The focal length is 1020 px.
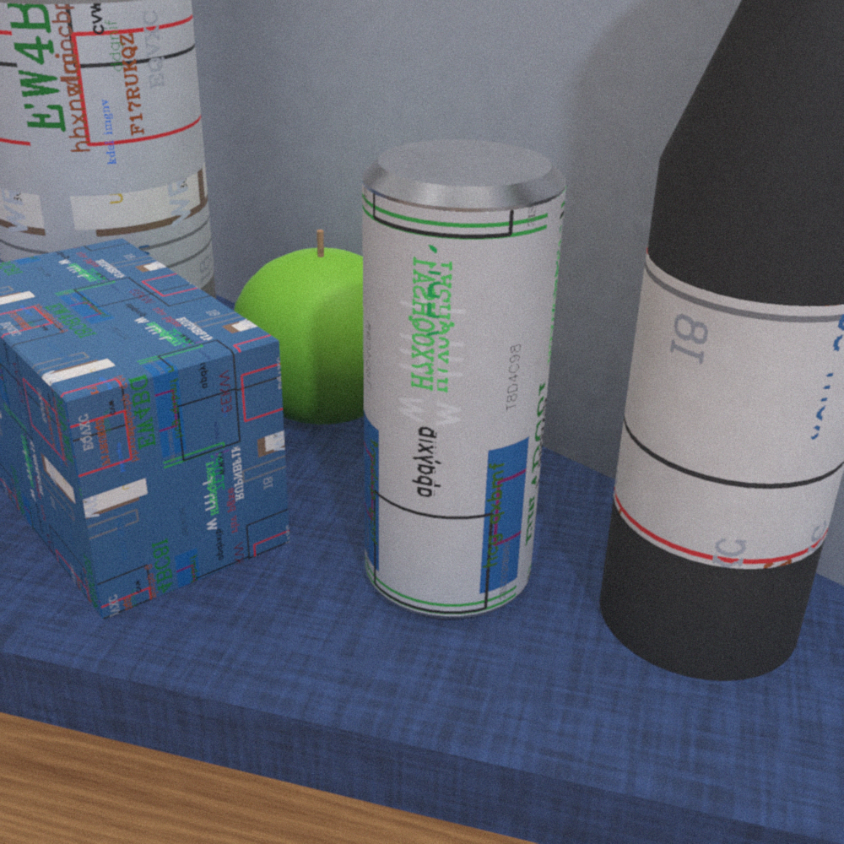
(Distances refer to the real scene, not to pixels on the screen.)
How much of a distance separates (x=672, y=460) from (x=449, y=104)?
6.95 inches

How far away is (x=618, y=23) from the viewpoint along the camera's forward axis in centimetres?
31.6

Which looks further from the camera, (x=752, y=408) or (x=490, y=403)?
(x=490, y=403)

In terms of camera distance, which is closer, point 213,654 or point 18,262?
point 213,654

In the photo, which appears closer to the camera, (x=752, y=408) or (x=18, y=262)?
(x=752, y=408)

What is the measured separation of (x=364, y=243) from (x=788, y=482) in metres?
0.12

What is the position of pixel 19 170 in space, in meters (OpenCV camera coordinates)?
(-0.149, -0.094, 0.379)

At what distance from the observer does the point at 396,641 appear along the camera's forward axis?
301 mm

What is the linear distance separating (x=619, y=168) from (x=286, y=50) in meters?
0.17

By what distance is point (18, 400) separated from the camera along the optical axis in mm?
310

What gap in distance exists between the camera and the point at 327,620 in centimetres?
30.9

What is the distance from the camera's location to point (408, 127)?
39.3 cm

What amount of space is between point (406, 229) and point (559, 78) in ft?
0.40

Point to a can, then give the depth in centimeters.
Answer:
[456,368], 26.4 centimeters

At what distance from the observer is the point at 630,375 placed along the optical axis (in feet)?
0.91

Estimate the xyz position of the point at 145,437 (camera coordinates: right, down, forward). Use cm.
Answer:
(-7.8, 0.4, 28.9)

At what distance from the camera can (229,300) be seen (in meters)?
0.52

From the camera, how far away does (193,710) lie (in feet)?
0.94
